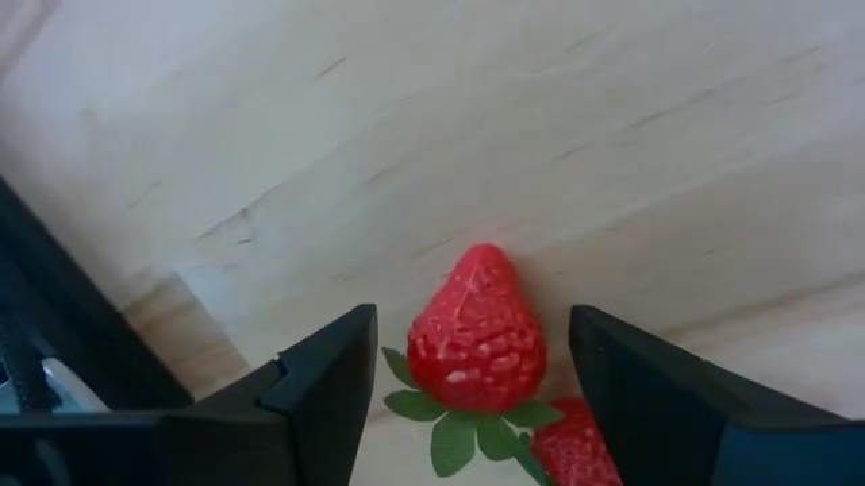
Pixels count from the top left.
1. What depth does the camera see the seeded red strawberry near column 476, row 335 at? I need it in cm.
9.3 cm
